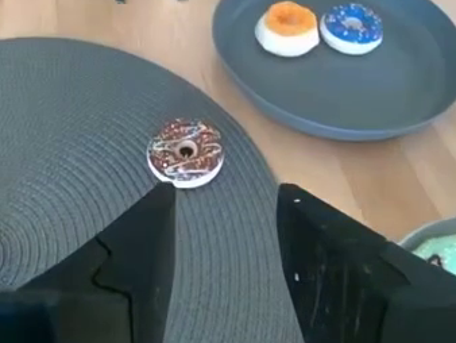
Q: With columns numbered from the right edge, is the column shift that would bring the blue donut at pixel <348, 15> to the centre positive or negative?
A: positive
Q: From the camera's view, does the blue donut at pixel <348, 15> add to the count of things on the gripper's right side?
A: yes
